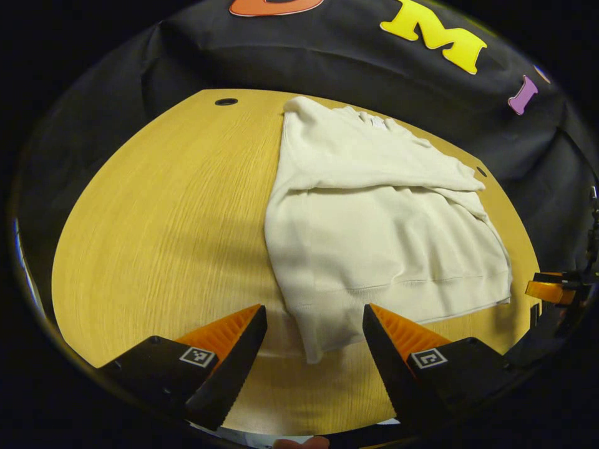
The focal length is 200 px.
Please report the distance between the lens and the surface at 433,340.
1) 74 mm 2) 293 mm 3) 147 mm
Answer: 1
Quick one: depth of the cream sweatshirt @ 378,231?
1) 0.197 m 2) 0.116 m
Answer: 1
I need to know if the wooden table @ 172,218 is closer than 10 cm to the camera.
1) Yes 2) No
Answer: 2
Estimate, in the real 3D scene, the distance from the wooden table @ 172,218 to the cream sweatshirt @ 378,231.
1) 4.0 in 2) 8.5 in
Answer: 2
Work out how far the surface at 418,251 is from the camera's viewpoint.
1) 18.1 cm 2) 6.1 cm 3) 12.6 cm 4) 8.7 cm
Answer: 1
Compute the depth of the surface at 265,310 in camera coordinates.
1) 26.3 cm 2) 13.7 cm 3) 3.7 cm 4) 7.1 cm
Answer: 2
